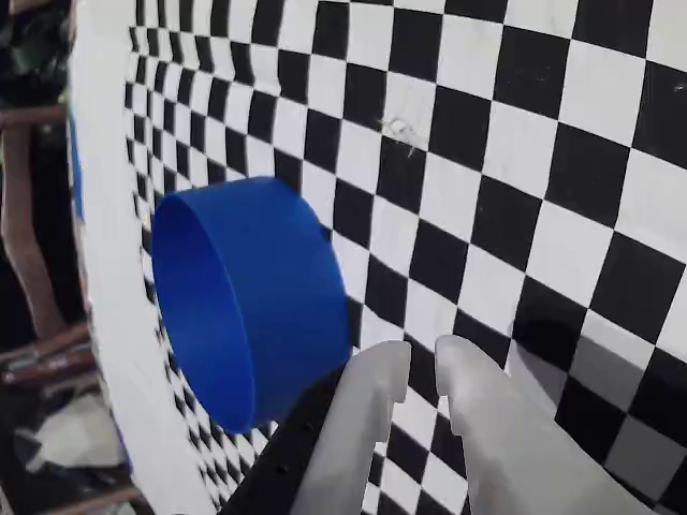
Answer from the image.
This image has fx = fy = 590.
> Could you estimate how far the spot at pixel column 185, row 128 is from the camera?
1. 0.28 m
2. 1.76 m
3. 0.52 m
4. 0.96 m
1
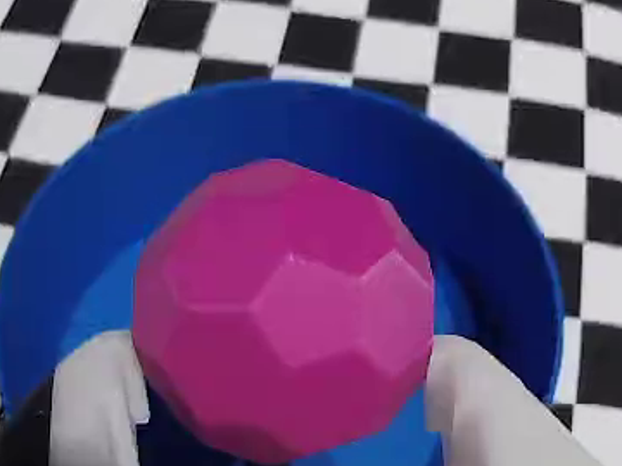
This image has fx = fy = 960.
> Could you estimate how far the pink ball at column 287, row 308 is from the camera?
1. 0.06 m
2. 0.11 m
2
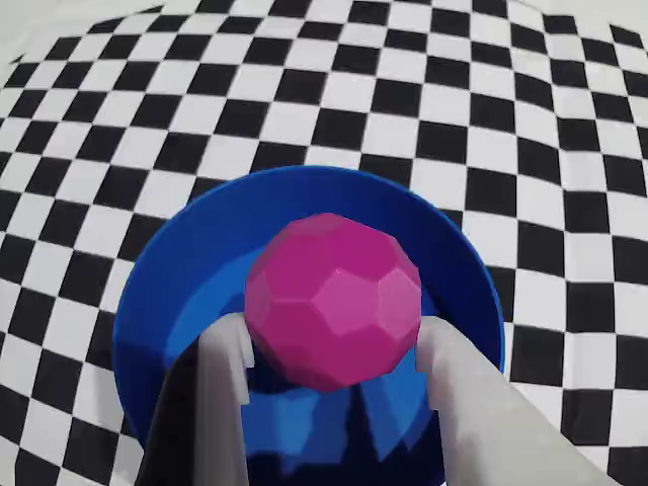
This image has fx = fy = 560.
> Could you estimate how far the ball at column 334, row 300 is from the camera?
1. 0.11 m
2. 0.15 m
1
